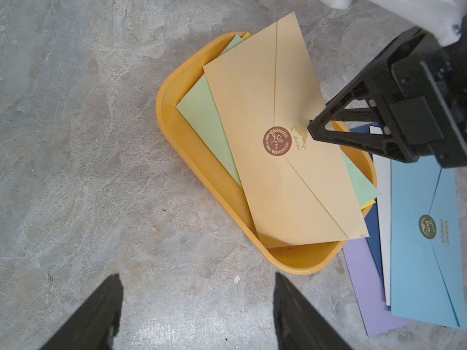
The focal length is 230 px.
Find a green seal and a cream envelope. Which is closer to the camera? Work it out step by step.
Green seal: at (427, 224), depth ≈ 32.4 cm
Cream envelope: at (262, 80), depth ≈ 26.0 cm
Comparison: 26.0 < 32.4
Answer: cream envelope
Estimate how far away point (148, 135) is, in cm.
29.8
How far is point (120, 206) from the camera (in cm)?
27.7
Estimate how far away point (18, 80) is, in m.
0.293
